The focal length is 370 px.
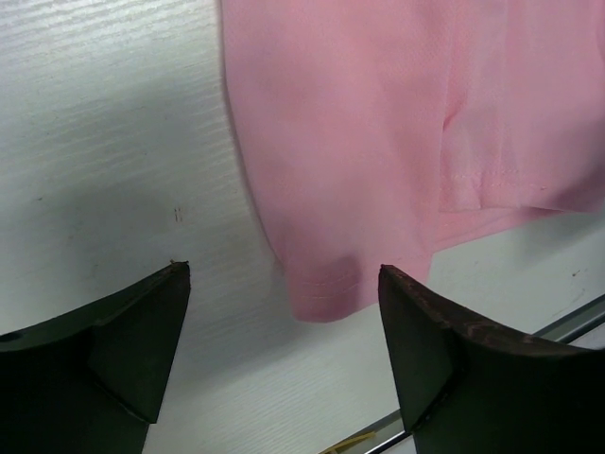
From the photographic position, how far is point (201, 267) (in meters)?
0.165

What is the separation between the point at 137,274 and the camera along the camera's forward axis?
6.11 inches

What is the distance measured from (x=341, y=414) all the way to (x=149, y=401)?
0.170m

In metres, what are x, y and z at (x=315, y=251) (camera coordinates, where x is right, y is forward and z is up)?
(0.010, 0.184, -0.010)

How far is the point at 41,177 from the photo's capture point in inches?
5.03

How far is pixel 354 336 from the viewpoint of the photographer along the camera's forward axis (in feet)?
0.724

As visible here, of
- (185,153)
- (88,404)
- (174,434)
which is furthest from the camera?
(174,434)

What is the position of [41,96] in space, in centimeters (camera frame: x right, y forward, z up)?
(-8.2, 11.9, 4.3)

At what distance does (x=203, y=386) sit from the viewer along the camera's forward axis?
19.3 centimetres

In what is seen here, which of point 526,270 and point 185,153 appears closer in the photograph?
point 185,153

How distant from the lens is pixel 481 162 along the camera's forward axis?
7.79 inches

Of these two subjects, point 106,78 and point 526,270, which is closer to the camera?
point 106,78

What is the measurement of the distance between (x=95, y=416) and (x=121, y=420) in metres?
0.013

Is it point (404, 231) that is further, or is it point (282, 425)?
point (282, 425)

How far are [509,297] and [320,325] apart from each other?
6.02 inches

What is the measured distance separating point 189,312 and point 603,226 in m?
0.301

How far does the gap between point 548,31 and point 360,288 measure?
0.528 feet

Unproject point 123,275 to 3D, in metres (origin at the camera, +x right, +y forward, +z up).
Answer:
(-0.071, 0.153, -0.019)

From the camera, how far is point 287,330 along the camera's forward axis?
199mm

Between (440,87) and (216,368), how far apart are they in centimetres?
17.7

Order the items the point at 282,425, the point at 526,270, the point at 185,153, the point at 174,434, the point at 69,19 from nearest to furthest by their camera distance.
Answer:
the point at 69,19 < the point at 185,153 < the point at 174,434 < the point at 282,425 < the point at 526,270

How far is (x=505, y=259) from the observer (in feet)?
0.807

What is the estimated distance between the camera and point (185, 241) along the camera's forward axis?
0.157m
